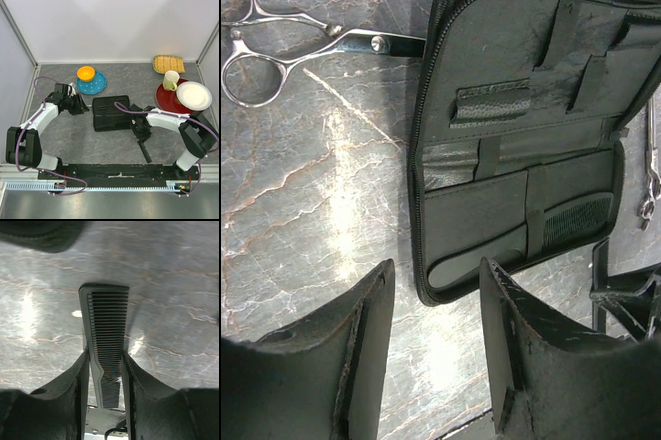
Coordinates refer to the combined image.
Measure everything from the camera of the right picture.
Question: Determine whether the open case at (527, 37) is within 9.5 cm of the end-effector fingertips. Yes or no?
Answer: no

